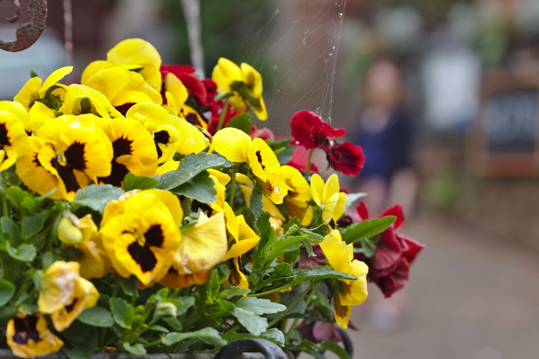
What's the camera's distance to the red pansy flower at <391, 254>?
804 mm
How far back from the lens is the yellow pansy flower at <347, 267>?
712 mm
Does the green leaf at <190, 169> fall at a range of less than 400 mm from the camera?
no
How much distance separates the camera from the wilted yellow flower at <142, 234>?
625 mm
